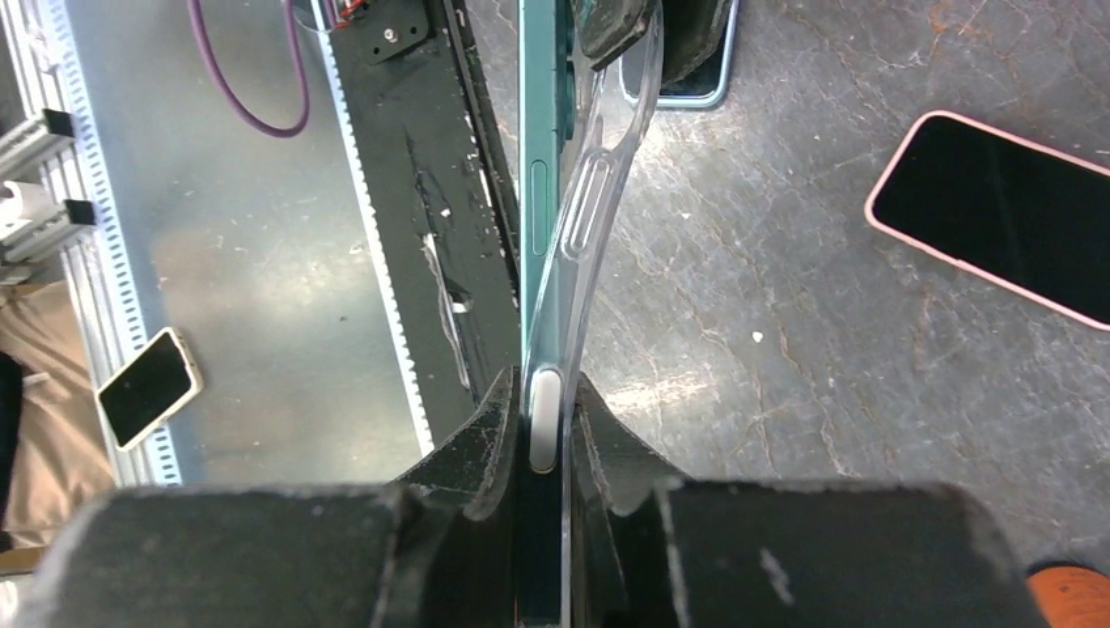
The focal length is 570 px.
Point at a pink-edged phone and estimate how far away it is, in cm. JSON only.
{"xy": [995, 216], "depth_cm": 32.5}
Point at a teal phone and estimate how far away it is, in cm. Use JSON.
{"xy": [533, 196], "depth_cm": 10.3}
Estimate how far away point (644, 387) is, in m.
0.425
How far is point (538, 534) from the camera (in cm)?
10.7
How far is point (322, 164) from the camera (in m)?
0.521
